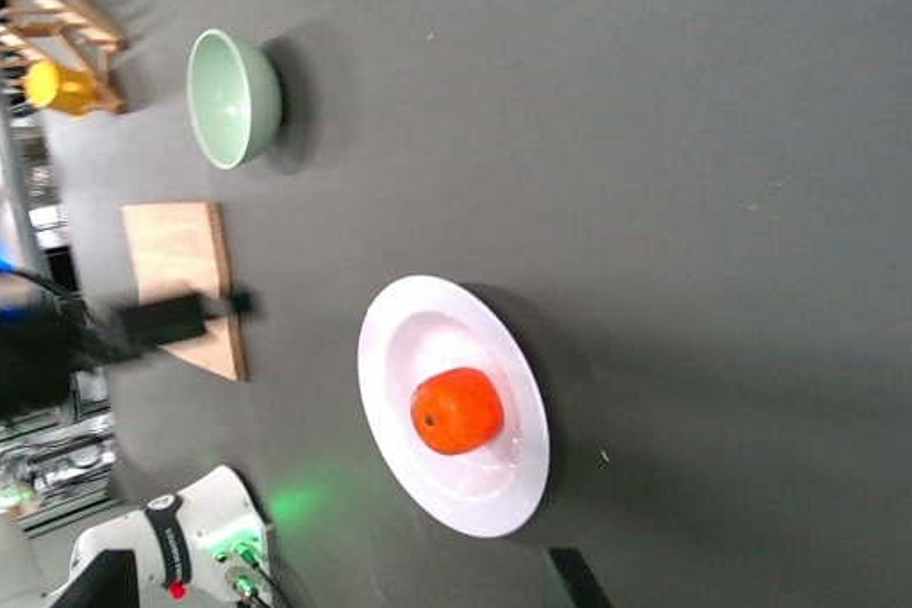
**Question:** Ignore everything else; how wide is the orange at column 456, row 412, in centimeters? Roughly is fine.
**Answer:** around 7 centimeters

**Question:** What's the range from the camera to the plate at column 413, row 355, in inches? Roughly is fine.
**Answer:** around 24 inches

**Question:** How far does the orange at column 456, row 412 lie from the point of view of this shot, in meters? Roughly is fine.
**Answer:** around 0.52 meters

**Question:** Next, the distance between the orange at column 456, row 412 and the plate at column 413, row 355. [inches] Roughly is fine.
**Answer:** around 4 inches

